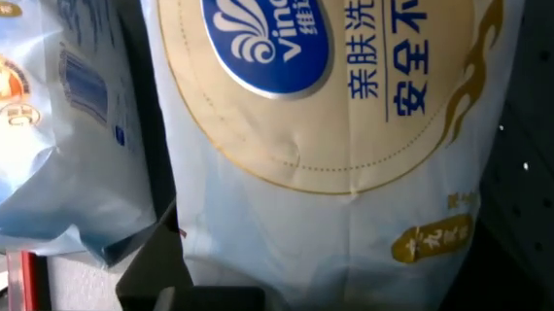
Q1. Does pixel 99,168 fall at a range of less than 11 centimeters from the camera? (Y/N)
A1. N

